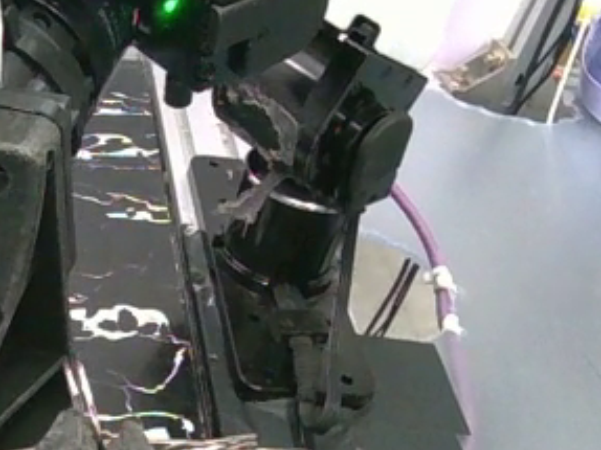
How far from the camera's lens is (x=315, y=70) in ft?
1.341

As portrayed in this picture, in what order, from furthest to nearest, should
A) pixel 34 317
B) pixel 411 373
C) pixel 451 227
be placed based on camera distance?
pixel 451 227, pixel 411 373, pixel 34 317

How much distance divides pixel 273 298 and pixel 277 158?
83mm

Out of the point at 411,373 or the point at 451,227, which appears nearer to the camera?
the point at 411,373

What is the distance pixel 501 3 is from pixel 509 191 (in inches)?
7.13

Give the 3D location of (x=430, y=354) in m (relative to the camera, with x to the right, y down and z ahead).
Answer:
(0.066, 0.069, 0.497)

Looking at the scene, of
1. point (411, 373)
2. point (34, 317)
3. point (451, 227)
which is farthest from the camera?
point (451, 227)

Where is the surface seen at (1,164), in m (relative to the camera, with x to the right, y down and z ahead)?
(-0.061, -0.013, 0.179)

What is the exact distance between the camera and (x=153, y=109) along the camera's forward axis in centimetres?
62.4

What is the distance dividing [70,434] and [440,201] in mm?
526

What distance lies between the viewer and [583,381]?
521 millimetres

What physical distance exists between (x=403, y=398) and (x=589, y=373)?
12.5 centimetres

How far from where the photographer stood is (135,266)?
483mm

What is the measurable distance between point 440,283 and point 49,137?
1.276ft

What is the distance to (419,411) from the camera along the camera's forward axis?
459 mm

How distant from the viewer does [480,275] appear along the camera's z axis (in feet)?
1.895

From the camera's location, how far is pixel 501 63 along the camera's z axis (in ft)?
2.570

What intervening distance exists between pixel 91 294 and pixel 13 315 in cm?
26.7

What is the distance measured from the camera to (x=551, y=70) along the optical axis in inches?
31.11

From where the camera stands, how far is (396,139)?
435mm

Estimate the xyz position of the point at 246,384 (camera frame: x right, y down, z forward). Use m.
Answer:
(-0.026, 0.075, 0.428)

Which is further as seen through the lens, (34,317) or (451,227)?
(451,227)
